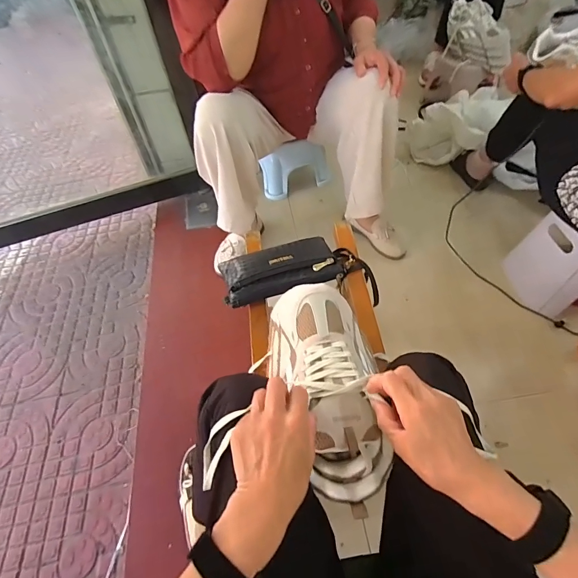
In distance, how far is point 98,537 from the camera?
76.0 cm

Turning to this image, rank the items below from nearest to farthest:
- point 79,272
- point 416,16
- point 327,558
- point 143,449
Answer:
1. point 327,558
2. point 143,449
3. point 79,272
4. point 416,16

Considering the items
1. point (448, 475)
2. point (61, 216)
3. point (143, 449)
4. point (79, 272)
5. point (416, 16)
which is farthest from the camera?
point (416, 16)

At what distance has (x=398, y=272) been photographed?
1.09 meters

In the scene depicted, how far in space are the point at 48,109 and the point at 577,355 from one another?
2.48 metres

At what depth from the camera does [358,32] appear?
2.956 feet

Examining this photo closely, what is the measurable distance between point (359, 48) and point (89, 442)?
116.3cm

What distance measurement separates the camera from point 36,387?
97.6 cm

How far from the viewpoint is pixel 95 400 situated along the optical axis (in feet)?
3.12

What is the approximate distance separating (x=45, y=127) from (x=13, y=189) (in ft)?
1.76

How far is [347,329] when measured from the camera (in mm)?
485

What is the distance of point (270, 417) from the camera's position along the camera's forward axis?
336 millimetres

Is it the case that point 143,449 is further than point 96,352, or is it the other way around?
point 96,352

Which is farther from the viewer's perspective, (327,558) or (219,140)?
(219,140)

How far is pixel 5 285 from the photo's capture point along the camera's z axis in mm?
1197

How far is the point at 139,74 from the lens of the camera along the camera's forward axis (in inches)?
42.44

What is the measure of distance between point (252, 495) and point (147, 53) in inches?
47.02

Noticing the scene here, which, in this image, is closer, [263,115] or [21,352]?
[263,115]

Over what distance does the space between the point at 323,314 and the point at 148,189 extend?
1190 millimetres

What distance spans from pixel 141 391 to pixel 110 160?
110.5 centimetres

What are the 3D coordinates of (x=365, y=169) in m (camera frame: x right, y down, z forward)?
(0.189, -0.296, 0.891)

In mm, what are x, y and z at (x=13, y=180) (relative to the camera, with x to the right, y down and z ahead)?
(-1159, -457, 1520)

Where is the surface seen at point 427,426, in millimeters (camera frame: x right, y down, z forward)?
(131, 129, 339)
